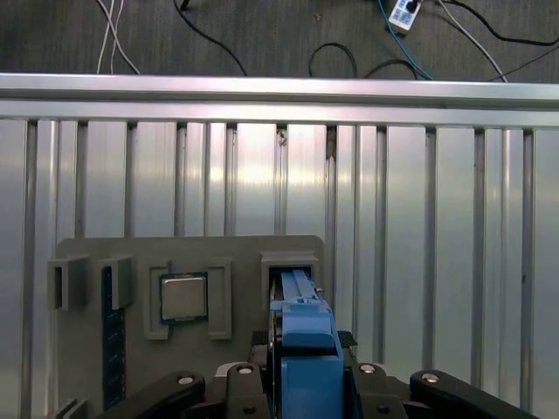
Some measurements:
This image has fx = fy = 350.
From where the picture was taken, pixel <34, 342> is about 27 centimeters away.
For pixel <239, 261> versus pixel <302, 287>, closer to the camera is pixel <302, 287>.
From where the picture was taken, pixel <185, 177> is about 28 centimeters away.
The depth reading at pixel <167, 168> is 28 centimeters.
